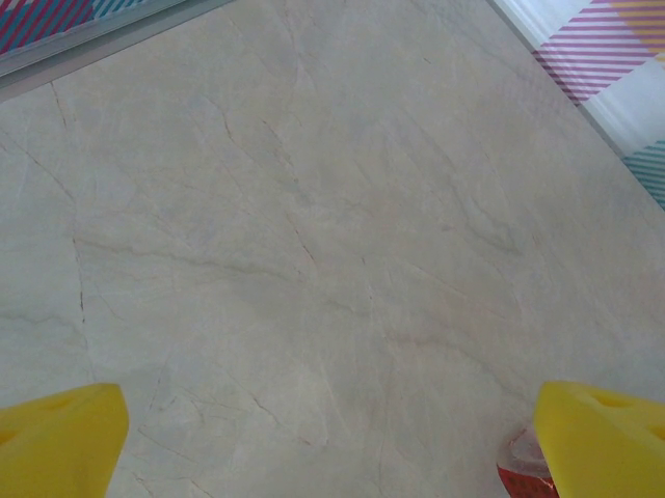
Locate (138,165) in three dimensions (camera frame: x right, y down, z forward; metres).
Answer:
(-0.119, -0.054, 0.258)

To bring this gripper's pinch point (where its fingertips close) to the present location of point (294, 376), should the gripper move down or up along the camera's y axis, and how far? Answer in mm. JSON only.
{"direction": "down", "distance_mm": 45}

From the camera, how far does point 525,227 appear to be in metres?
0.384

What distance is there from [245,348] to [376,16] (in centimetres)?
33.2

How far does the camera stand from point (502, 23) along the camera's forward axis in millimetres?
474

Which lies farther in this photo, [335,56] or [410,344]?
[335,56]

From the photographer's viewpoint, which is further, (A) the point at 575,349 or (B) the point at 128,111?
(A) the point at 575,349

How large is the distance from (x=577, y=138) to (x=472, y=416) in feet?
1.149

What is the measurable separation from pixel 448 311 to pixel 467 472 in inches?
4.51

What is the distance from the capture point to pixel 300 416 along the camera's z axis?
25.2cm

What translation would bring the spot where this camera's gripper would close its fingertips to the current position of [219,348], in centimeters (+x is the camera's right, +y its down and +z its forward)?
(-6.5, 2.4, 15.3)

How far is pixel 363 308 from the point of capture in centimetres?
29.2

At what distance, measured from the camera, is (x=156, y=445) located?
0.218 m

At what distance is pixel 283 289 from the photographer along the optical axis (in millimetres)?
272

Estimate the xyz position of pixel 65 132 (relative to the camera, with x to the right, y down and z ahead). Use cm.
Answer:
(-15.9, -7.2, 24.6)

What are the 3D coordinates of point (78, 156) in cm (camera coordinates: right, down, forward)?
(-15.0, -5.7, 24.5)

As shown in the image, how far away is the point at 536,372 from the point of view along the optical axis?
338mm

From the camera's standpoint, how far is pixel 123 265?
237 millimetres

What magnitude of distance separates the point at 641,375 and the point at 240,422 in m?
0.385

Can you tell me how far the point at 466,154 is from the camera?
0.382 metres

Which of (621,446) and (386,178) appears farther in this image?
(386,178)

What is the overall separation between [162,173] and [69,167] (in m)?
0.052

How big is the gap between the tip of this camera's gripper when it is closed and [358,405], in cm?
19.0

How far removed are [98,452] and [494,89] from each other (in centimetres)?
46.3

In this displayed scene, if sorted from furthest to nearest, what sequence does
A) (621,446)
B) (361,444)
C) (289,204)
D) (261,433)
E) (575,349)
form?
1. (575,349)
2. (289,204)
3. (361,444)
4. (261,433)
5. (621,446)

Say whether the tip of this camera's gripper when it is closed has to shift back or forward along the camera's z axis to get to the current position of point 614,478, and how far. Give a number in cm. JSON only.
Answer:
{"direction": "back", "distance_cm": 2.4}

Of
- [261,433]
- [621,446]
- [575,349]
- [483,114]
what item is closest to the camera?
[621,446]
